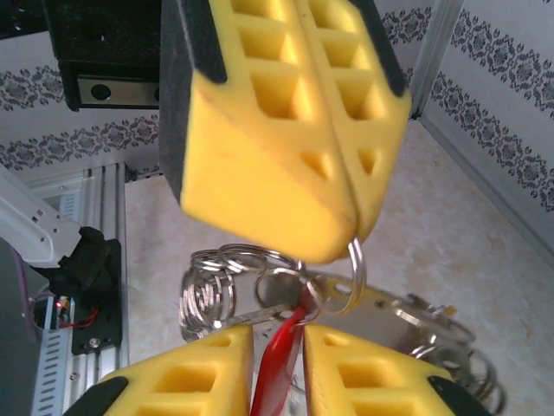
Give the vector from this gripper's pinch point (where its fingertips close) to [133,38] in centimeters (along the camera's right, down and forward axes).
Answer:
(-4.3, -8.6, 0.6)

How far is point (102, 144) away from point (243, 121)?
765 mm

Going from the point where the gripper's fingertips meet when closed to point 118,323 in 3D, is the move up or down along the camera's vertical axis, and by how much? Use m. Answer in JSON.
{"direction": "down", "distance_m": 0.138}

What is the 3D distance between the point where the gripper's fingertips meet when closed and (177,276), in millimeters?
526

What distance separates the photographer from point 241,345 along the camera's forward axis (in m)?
0.078

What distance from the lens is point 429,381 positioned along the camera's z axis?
0.202 ft

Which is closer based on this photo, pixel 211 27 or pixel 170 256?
pixel 211 27

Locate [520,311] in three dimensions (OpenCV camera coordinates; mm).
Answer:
(386, 158, 533)

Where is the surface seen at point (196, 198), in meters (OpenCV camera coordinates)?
(-0.017, -0.003, 0.073)

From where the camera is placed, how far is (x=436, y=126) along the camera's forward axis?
83.6 cm

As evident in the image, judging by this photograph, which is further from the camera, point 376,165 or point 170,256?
point 170,256

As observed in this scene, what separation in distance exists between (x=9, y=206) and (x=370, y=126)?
43.7 centimetres

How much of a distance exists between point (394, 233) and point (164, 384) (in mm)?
615

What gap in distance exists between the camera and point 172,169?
0.082m

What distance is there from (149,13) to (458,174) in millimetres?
758

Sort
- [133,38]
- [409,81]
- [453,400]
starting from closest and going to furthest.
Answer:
[453,400], [133,38], [409,81]

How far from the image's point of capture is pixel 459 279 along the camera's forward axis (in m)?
0.570

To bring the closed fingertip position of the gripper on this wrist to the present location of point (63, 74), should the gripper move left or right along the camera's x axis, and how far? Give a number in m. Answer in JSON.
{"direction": "left", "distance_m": 0.069}

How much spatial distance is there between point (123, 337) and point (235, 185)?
547 mm

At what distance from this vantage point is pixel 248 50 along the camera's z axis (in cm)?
6.9

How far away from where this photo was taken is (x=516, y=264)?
585 mm

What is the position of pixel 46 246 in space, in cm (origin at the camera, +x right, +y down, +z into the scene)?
(-28.5, 4.3, 41.6)

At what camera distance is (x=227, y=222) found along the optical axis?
0.073m

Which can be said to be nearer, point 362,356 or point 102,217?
point 362,356

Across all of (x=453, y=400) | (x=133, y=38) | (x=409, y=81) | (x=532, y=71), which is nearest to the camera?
(x=453, y=400)

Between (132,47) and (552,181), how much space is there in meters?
0.719

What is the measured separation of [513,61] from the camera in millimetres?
609
